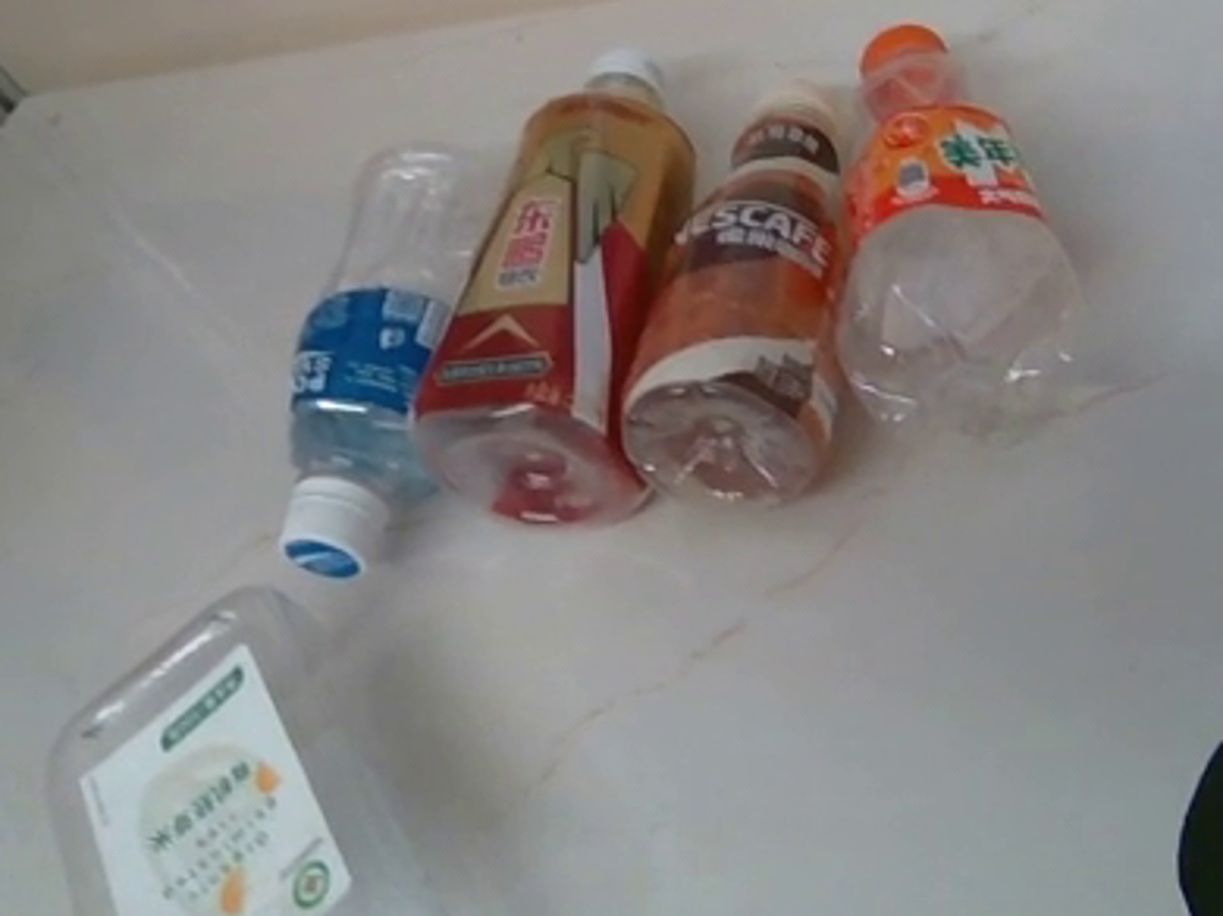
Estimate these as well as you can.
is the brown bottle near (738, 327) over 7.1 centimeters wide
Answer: nope
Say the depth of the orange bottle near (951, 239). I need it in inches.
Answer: 12.7 inches
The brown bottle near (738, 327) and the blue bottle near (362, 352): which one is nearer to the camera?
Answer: the brown bottle
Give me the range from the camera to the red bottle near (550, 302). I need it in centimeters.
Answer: 36.2 centimeters
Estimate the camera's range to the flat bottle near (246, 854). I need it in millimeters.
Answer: 305 millimeters
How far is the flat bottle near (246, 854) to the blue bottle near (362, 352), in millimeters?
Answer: 154 millimeters
